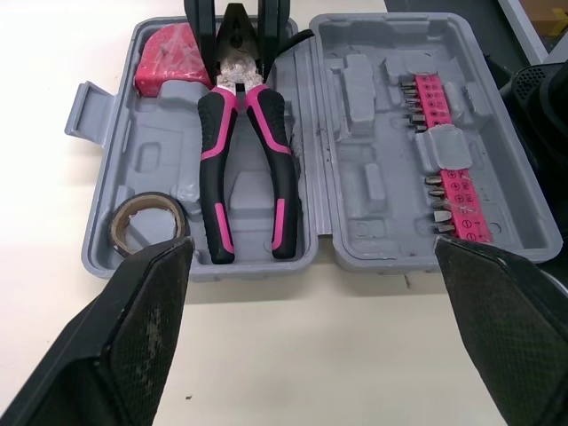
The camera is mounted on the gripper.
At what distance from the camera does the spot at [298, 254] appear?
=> The spot at [298, 254] sits about 188 millimeters away.
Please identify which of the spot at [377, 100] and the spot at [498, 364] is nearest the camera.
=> It looks like the spot at [498, 364] is nearer.
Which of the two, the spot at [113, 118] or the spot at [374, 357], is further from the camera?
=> It's the spot at [113, 118].
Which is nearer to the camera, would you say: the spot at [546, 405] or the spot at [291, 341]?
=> It's the spot at [546, 405].
